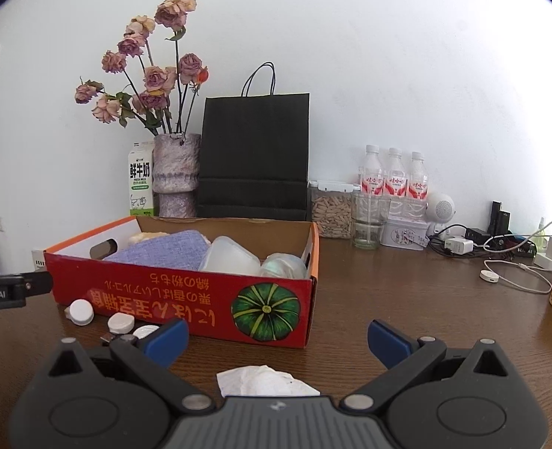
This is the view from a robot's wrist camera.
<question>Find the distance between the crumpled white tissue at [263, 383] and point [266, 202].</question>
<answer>about 48.6 centimeters</answer>
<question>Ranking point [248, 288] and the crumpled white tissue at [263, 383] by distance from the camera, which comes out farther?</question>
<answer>point [248, 288]</answer>
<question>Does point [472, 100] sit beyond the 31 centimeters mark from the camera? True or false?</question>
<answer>true</answer>
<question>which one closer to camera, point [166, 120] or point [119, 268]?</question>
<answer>point [119, 268]</answer>
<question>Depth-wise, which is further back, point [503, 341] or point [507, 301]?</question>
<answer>point [507, 301]</answer>
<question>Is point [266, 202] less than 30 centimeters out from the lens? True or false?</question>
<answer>false</answer>
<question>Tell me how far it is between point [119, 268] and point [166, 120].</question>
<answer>about 48.7 centimeters</answer>
